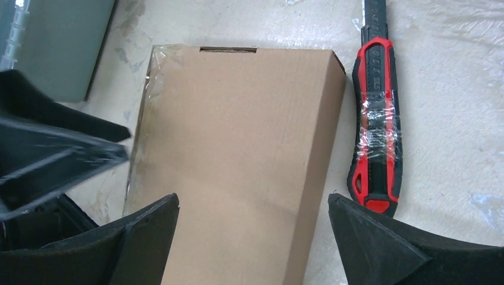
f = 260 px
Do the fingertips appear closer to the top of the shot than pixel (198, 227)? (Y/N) Y
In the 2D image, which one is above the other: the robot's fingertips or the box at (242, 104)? The box at (242, 104)
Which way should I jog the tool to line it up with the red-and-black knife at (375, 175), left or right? Right
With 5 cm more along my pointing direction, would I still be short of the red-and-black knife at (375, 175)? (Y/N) N
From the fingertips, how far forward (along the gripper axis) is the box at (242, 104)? Approximately 3 in
